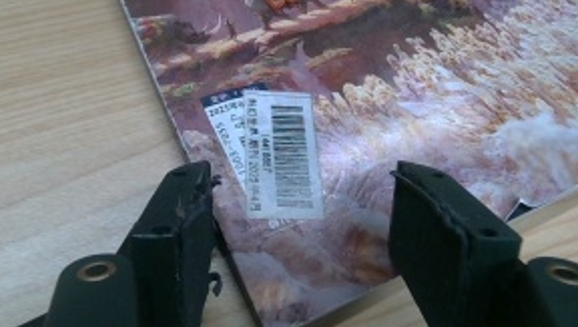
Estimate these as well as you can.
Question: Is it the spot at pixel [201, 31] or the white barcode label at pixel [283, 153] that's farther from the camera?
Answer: I think the spot at pixel [201, 31].

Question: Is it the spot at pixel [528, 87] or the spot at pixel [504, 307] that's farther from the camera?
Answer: I think the spot at pixel [528, 87].

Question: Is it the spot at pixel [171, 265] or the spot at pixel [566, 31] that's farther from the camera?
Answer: I think the spot at pixel [566, 31].

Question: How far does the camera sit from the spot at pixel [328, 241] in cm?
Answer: Close to 9.7 cm.

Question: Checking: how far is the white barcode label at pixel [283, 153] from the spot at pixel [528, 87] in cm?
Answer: About 8.5 cm.

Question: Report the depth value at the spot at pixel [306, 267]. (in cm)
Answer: I'd estimate 9.3 cm.

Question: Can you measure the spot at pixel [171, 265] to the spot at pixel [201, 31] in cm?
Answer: Approximately 8.6 cm.

